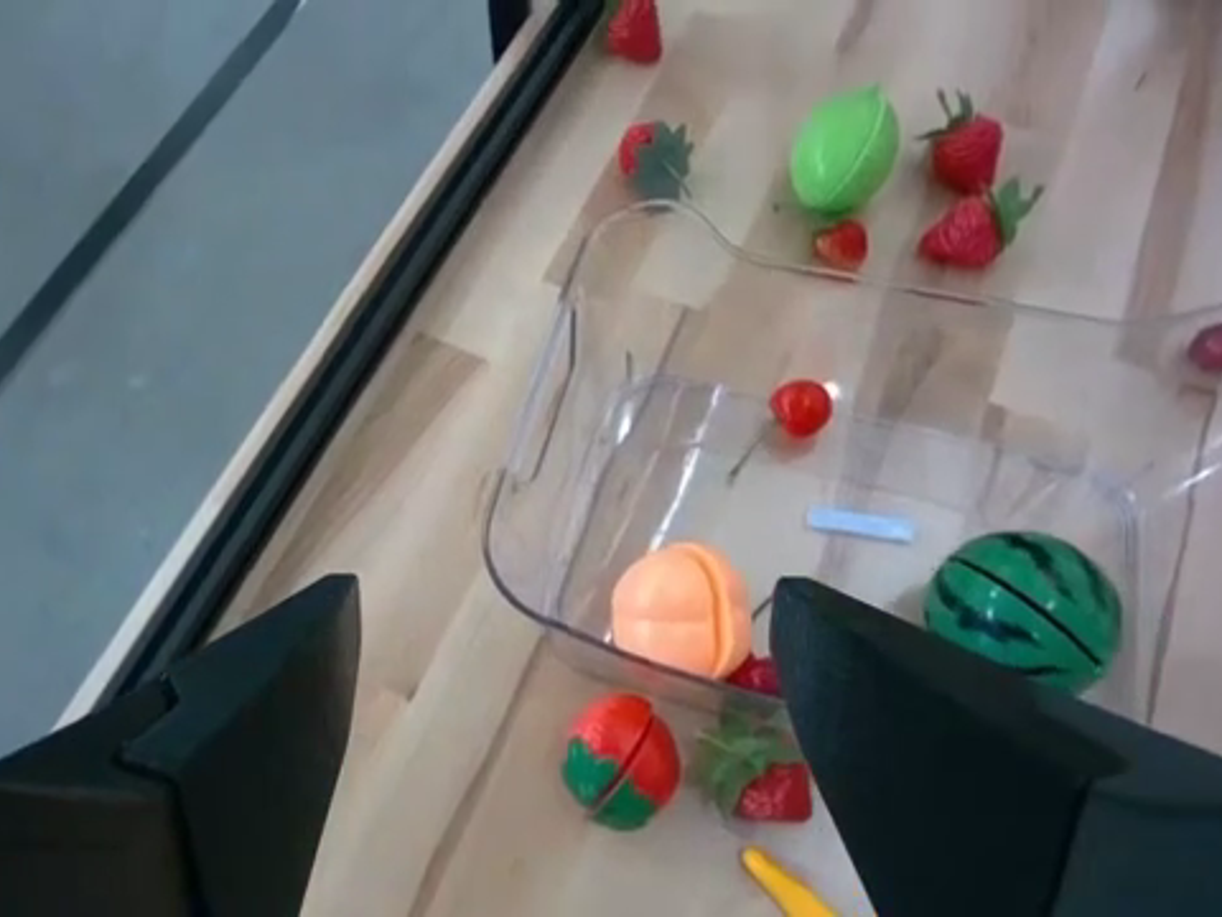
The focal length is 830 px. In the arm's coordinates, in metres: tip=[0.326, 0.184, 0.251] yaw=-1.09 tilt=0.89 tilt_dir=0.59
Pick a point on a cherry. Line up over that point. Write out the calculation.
Cherry: at (800, 406)
Spot straight below the gripper: (606, 827)
Error right in the picture ≈ 0.098 m
Error up in the picture ≈ 0.168 m
Picture right, in the arm's axes = (cos(yaw), sin(yaw)) = (cos(-1.09), sin(-1.09)) = (0.462, -0.887)
Picture up, in the arm's axes = (-sin(yaw), cos(yaw)) = (0.887, 0.462)
Move = error right × picture right + error up × picture up = 0.098 × (0.462, -0.887) + 0.168 × (0.887, 0.462) = (0.194, -0.009) m
New position = tip + move = (0.326, 0.184) + (0.194, -0.009) = (0.520, 0.175) m
Length of the move = √(0.194² + (-0.009)²) = 0.194 m
Lined up already (within 0.02 m)? 0.194 ≥ 0.02, so no
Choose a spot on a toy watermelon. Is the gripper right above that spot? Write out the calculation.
Toy watermelon: at (1022, 607)
Spot straight below the gripper: (606, 827)
Error right in the picture ≈ 0.147 m
Error up in the picture ≈ 0.061 m
Picture right, in the arm's axes = (cos(yaw), sin(yaw)) = (cos(-1.09), sin(-1.09)) = (0.462, -0.887)
Picture up, in the arm's axes = (-sin(yaw), cos(yaw)) = (0.887, 0.462)
Move = error right × picture right + error up × picture up = 0.147 × (0.462, -0.887) + 0.061 × (0.887, 0.462) = (0.122, -0.102) m
New position = tip + move = (0.326, 0.184) + (0.122, -0.102) = (0.448, 0.082) m
Length of the move = √(0.122² + (-0.102)²) = 0.159 m
Lined up (within 0.02 m)? 0.159 ≥ 0.02, so no
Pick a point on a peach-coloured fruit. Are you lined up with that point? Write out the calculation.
Peach-coloured fruit: at (683, 612)
Spot straight below the gripper: (606, 827)
Error right in the picture ≈ 0.033 m
Error up in the picture ≈ 0.068 m
Picture right, in the arm's axes = (cos(yaw), sin(yaw)) = (cos(-1.09), sin(-1.09)) = (0.462, -0.887)
Picture up, in the arm's axes = (-sin(yaw), cos(yaw)) = (0.887, 0.462)
Move = error right × picture right + error up × picture up = 0.033 × (0.462, -0.887) + 0.068 × (0.887, 0.462) = (0.076, 0.002) m
New position = tip + move = (0.326, 0.184) + (0.076, 0.002) = (0.402, 0.186) m
Length of the move = √(0.076² + 0.002²) = 0.076 m
Lined up (within 0.02 m)? 0.076 ≥ 0.02, so no
